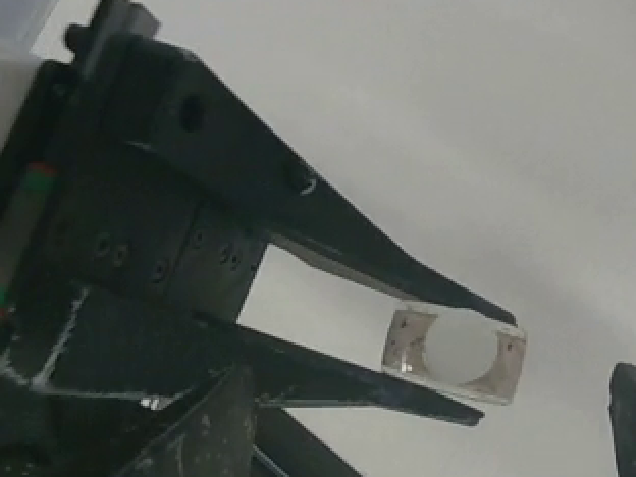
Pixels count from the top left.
[INFO] the surface at (x=467, y=259) depth: 45cm
[INFO] the surface at (x=111, y=388) to the surface at (x=467, y=259) dist: 31cm
[INFO] the surface at (x=178, y=68)-the surface at (x=390, y=155) closer to camera: The surface at (x=178, y=68)
[INFO] viewer distance to the surface at (x=111, y=388): 16cm
